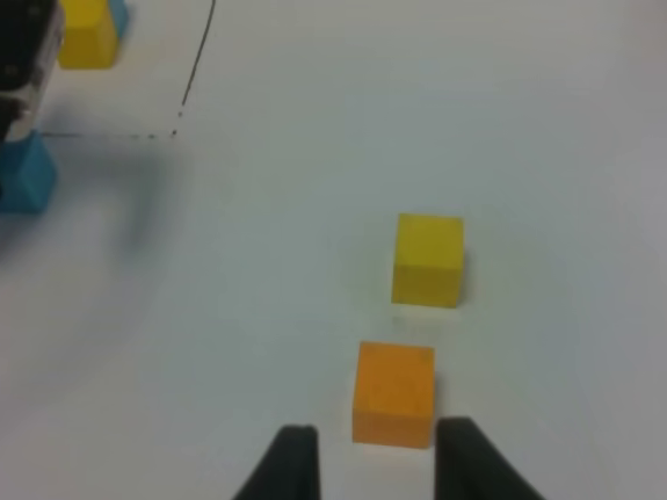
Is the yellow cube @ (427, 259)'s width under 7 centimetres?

yes

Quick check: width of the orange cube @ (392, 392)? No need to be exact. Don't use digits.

four centimetres

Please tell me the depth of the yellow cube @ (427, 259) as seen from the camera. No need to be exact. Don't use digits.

forty-one centimetres

